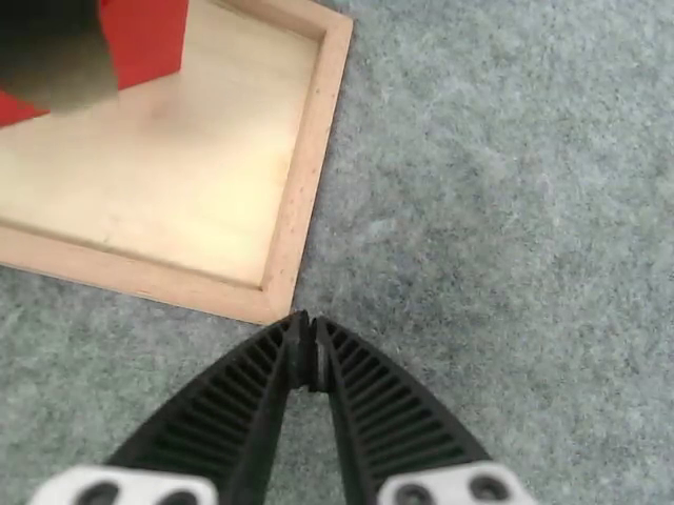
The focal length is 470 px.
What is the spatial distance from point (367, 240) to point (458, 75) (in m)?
0.089

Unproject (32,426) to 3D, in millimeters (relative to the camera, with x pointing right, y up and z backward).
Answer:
(-88, -49, -132)

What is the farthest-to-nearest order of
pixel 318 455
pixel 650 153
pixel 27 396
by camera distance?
pixel 650 153
pixel 318 455
pixel 27 396

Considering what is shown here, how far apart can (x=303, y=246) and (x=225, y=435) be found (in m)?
0.084

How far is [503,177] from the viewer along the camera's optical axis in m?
0.204

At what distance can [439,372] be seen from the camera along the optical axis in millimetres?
177

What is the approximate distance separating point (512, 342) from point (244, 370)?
12.0 centimetres

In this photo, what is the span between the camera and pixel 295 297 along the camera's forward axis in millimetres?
164

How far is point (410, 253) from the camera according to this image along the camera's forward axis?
7.18 inches

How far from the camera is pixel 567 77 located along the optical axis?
22.9cm

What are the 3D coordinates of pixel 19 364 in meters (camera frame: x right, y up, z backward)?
(-0.093, -0.032, -0.134)

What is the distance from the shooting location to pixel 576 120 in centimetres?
22.6

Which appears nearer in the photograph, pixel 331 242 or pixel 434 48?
pixel 331 242

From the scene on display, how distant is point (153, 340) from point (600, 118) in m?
0.221

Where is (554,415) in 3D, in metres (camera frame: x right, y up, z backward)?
(0.082, -0.064, -0.189)

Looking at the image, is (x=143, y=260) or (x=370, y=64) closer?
(x=143, y=260)

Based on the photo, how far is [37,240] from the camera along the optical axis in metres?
0.140

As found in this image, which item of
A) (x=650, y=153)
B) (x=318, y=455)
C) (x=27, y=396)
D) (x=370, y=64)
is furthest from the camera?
(x=650, y=153)

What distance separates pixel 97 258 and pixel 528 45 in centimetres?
20.5

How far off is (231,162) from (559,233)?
0.142 metres

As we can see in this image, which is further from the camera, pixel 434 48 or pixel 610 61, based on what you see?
pixel 610 61

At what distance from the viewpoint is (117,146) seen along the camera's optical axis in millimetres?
154

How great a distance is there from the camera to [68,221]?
0.145 metres
